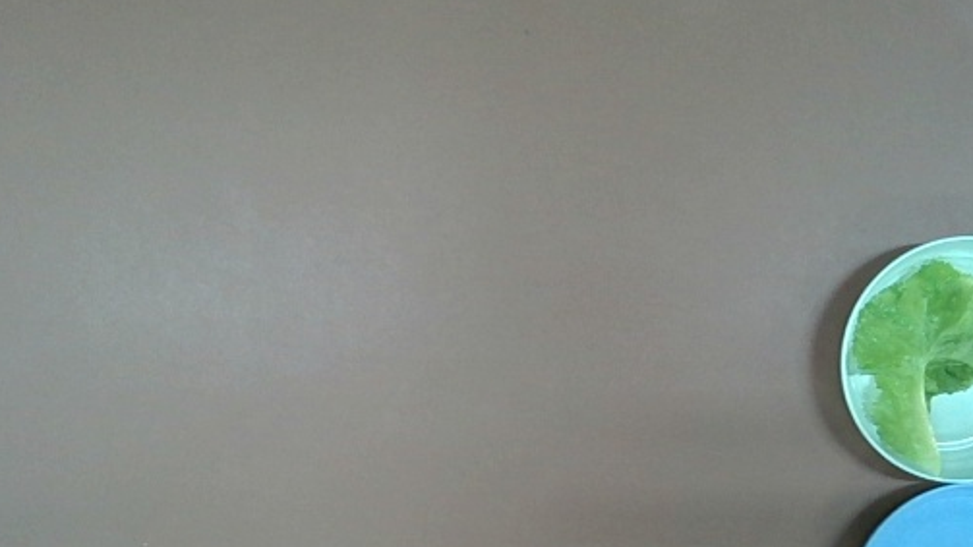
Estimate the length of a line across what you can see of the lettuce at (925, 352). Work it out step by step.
Real size: about 10.9 cm
Endpoints: (866, 306), (970, 387)
Size in pixels = sqrt((970 - 866)^2 + (387 - 306)^2) = 132 px
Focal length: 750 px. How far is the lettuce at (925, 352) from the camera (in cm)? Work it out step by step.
Depth = focal length * real size / size in pixels = 750 * 10.9 / 132 = 61.9 cm
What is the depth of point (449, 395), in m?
0.625
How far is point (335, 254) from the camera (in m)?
0.619
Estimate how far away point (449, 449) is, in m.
0.628
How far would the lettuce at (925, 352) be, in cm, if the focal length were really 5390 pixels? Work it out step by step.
Depth = focal length * real size / size in pixels = 5390 * 10.9 / 132 = 445.1 cm
